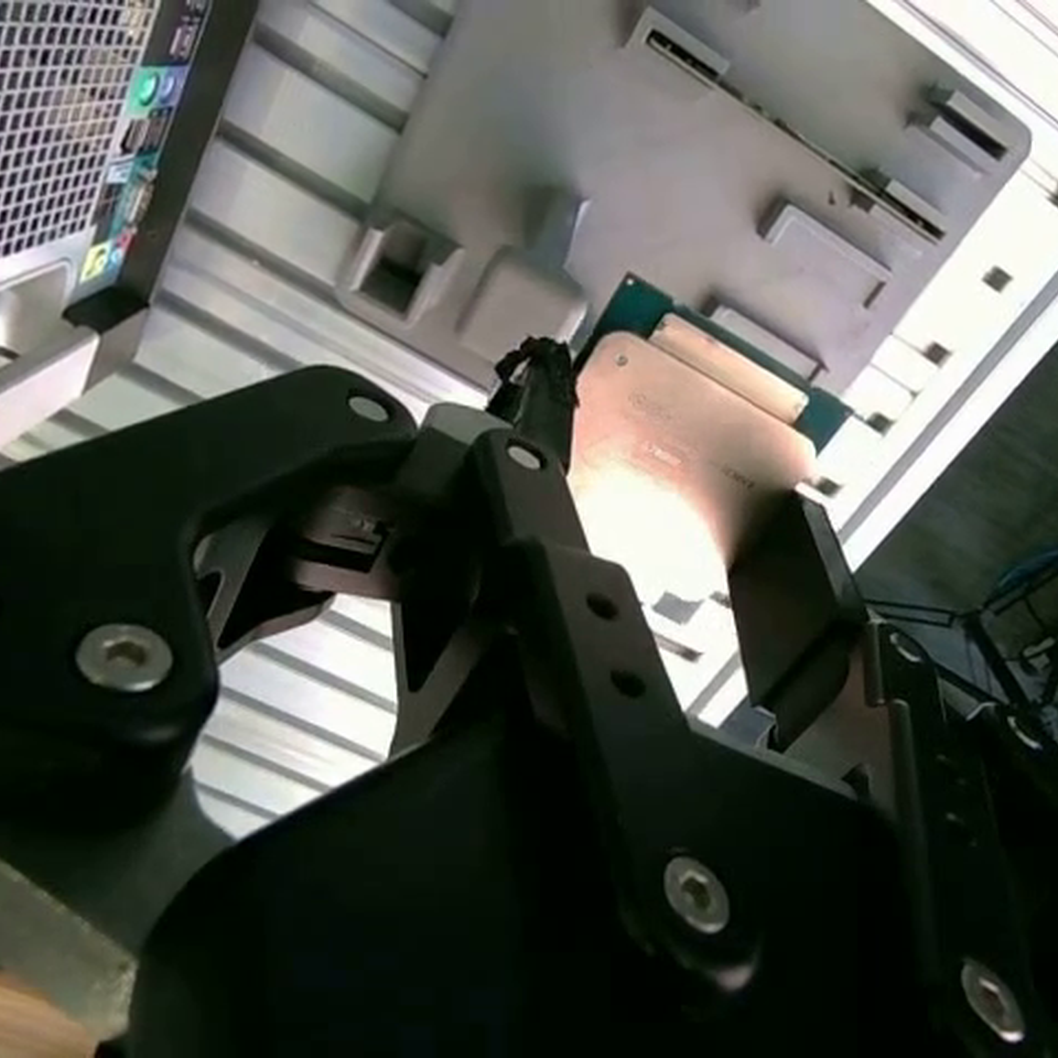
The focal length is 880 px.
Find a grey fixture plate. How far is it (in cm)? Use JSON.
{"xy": [549, 93], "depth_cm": 33.8}
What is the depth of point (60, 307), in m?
0.33
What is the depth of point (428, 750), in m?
0.07
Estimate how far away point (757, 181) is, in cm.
35.2
